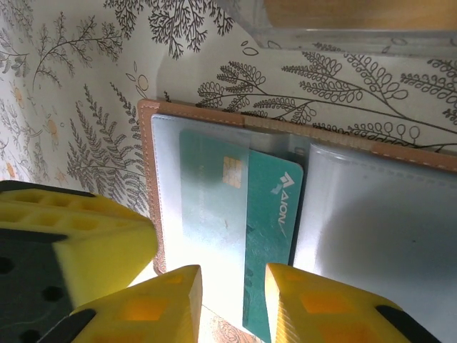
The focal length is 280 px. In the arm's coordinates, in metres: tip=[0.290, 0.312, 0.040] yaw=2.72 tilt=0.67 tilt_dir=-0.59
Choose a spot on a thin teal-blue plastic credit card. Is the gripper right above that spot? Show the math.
Thin teal-blue plastic credit card: pixel (268, 229)
Where the gripper would land: (261, 252)
Offset right in the picture ≈ 0.003 m
Offset up in the picture ≈ 0.011 m
Picture right, in the arm's axes = (cos(yaw), sin(yaw)) = (cos(2.72), sin(2.72)) = (-0.912, 0.409)
Picture up, in the arm's axes = (-sin(yaw), cos(yaw)) = (-0.409, -0.912)
Move = offset right * picture right + offset up * picture up = 0.003 * (-0.912, 0.409) + 0.011 * (-0.409, -0.912) = (-0.007, -0.009) m
Goal = tip + move = (0.290, 0.312) + (-0.007, -0.009) = (0.283, 0.303) m
Length of the move = sqrt((-0.007)^2 + (-0.009)^2) = 0.011 m
Lined up (within 0.02 m)? 0.011 < 0.02, so yes
